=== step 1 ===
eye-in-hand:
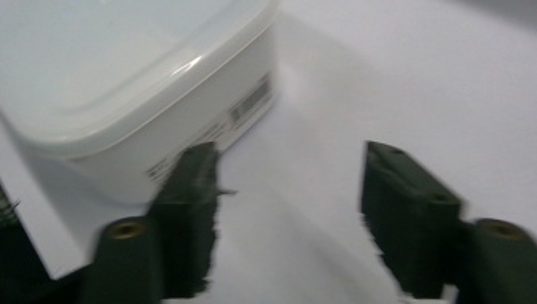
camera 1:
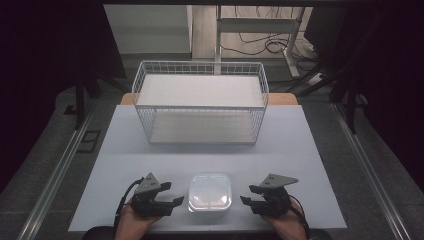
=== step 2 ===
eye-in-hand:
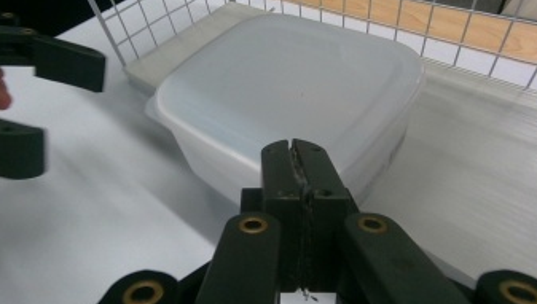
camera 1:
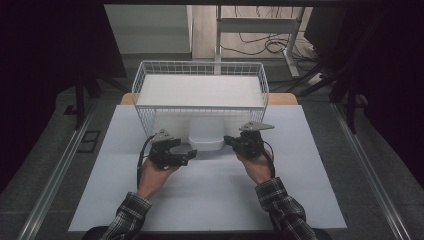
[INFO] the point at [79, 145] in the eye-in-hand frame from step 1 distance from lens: 11 centimetres
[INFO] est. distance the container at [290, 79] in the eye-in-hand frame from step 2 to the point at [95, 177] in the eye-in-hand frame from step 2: 18 centimetres
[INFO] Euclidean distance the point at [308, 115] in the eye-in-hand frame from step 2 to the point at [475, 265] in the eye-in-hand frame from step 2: 11 centimetres
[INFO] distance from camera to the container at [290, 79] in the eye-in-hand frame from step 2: 19 centimetres
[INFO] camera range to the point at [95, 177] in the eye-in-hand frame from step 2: 27 centimetres
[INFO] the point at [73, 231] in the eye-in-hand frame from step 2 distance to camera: 24 centimetres
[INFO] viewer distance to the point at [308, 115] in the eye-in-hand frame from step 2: 17 centimetres
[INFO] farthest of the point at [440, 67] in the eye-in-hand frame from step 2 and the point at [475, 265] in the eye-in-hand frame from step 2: the point at [440, 67] in the eye-in-hand frame from step 2
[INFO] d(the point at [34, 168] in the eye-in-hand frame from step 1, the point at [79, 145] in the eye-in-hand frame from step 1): 10 centimetres
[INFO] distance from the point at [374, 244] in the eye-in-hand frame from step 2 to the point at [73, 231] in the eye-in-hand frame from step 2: 23 centimetres
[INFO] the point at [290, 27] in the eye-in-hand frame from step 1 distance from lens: 22 centimetres
